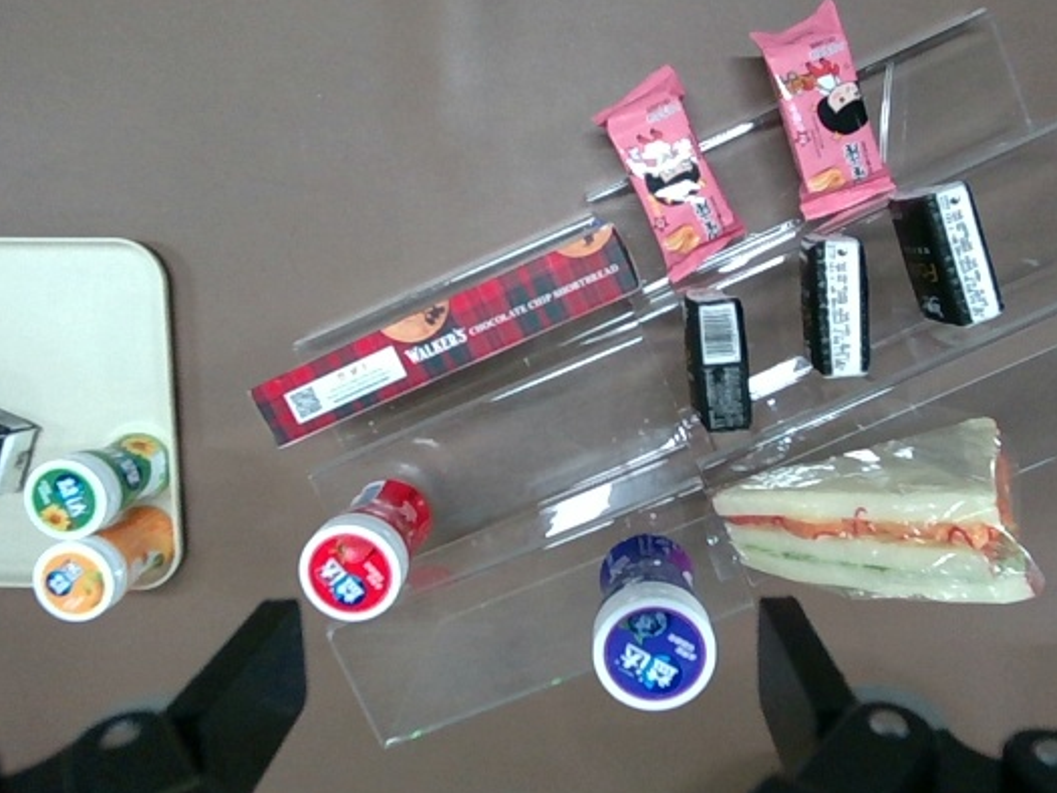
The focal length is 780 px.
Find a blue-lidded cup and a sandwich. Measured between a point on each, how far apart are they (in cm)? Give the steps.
Blue-lidded cup: pixel (651, 639), depth ≈ 34.3 cm
Sandwich: pixel (907, 518), depth ≈ 33.4 cm
Offset across the image ≈ 12.3 cm
Depth offset = 34.3 - 33.4 = 0.9 cm
Straight-line distance = √(offset across the image² + depth offset²) = √(12.3² + 0.9²) = 12.3 cm
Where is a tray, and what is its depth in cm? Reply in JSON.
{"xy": [51, 327], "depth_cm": 57.2}
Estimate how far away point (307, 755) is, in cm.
61.1
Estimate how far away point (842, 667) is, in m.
0.588
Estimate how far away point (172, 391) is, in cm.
57.5
